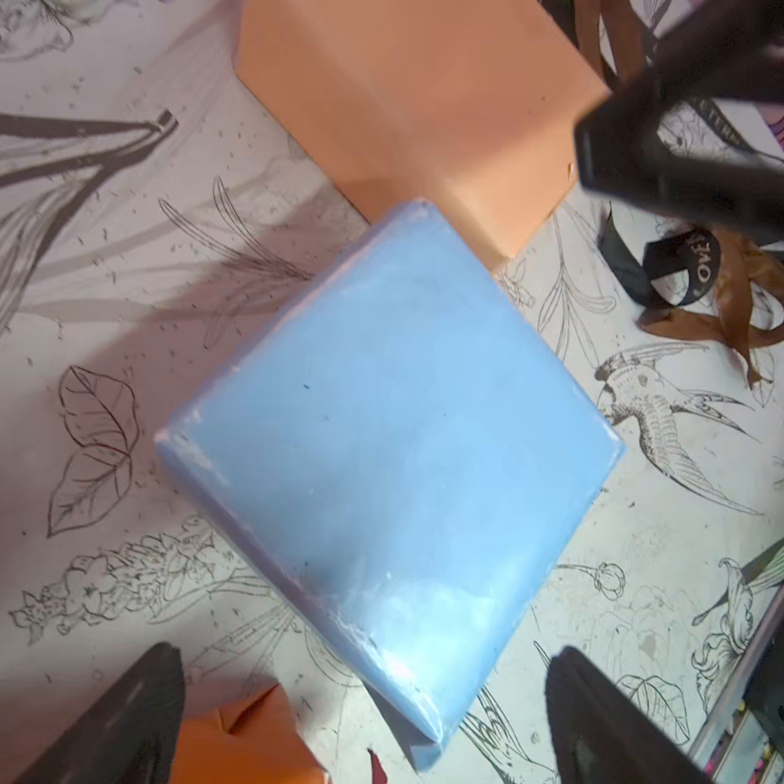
How far forward along the tool axis does the blue box near (395,446) sit relative to the gripper's fingertips (centimetres)? Roughly is fine.
7 centimeters.

How far forward along the tool axis does the brown ribbon near (742,302) sit relative to the gripper's fingertips (centimetres)? Roughly is fine.
26 centimeters.

what sideways move puts the gripper in line with the brown ribbon near (742,302) (centimetres)? Roughly is fine.
26 centimeters right.

Is the gripper pointing at the blue box near (395,446) tightly enough, meaning within 2.5 centimeters?
Yes.

